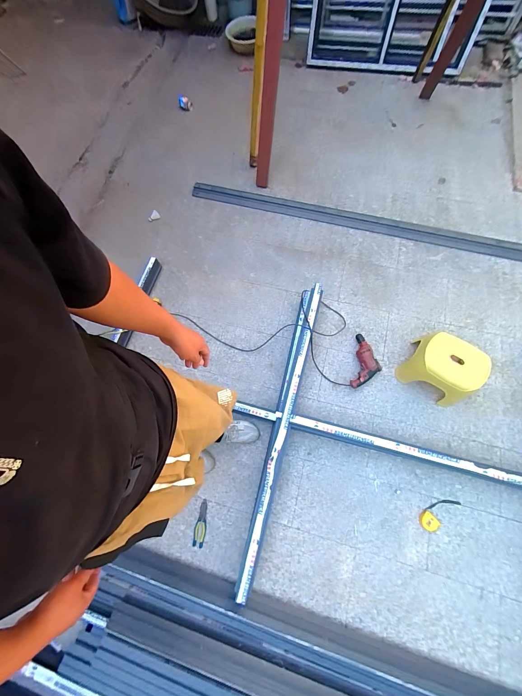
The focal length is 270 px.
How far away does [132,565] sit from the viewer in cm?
117.4

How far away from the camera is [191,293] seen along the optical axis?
64.61 inches

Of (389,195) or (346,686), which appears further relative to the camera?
(389,195)

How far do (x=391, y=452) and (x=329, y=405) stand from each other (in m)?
0.34

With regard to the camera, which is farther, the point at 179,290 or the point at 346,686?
the point at 179,290

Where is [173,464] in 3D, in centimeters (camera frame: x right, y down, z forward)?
(-18.5, 24.4, 57.1)

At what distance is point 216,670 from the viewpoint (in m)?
1.03

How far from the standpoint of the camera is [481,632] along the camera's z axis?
1.13 meters

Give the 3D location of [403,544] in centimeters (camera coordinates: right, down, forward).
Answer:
(63.4, 87.3, 120.7)

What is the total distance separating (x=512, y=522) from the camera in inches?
48.28

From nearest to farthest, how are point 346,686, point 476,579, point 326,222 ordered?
point 346,686 → point 476,579 → point 326,222

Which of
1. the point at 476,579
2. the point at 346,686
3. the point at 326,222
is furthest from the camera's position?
the point at 326,222

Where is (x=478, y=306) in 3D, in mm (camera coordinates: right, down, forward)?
(1226, -233, 1530)

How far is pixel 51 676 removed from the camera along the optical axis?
41.95 inches

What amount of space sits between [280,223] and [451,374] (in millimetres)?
1264

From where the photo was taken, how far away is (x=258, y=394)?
142.8 centimetres

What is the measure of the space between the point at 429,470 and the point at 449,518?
21.2 centimetres

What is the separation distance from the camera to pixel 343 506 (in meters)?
1.26

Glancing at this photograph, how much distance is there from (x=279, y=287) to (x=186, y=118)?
162.3 centimetres

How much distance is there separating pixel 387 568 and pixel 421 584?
0.497ft

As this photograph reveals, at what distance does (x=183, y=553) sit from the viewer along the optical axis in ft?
4.04

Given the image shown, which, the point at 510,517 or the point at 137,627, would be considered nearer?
the point at 137,627

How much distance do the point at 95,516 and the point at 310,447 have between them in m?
1.16
